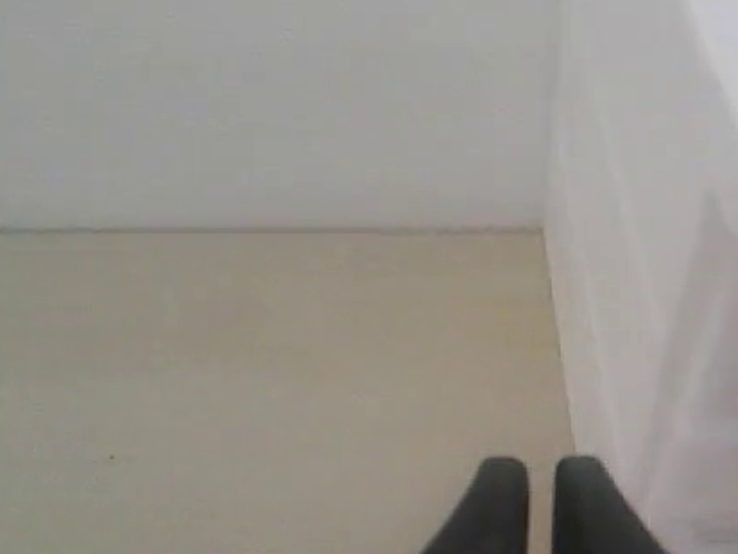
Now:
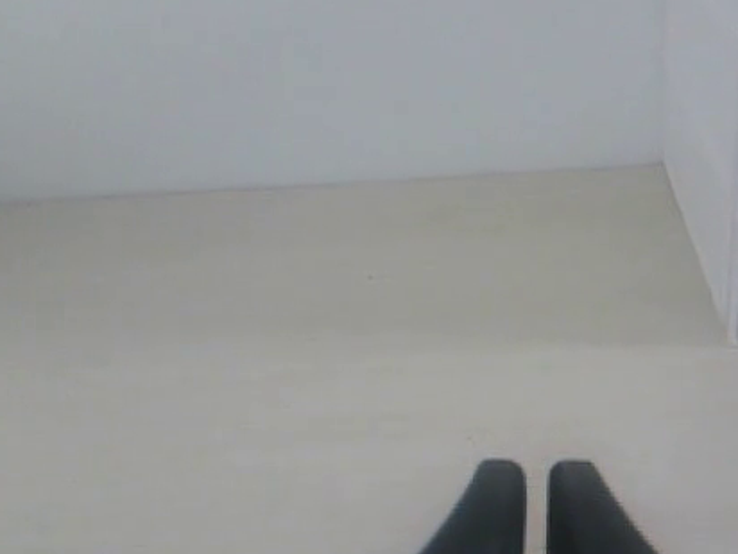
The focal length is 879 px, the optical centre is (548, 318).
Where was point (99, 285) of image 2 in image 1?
out of view
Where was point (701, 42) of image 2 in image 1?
[600, 233]
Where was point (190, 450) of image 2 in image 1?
out of view
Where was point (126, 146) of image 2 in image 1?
out of view
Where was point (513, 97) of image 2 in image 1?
[345, 157]
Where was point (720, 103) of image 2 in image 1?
[617, 374]
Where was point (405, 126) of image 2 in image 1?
[190, 177]
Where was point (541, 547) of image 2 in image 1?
moved
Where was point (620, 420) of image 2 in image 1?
out of view
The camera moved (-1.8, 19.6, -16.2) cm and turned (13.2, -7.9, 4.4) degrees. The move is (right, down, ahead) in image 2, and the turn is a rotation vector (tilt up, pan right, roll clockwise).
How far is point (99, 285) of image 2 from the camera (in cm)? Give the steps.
Match in image 1: out of view, so can't triangulate
Estimated depth ≈ 57.6 cm
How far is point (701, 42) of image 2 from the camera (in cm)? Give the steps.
Match in image 1: (600, 233)
Lens distortion: small
With the camera's turn undone = (600, 233) rotated by (-13.2, 7.9, -4.4) degrees = (725, 428)
Shift in y = 428 - 42 = 386 px
Pixels from centre = 428 - 318 = 110 px
Depth = (focal length × move down - pixels from centre × move ahead) / shift = (879 × 19.6 - 110 × (-16.2)) / 386 = (17228.4 - (-1782)) / 386 = 19010.4 / 386 = 49.2 cm
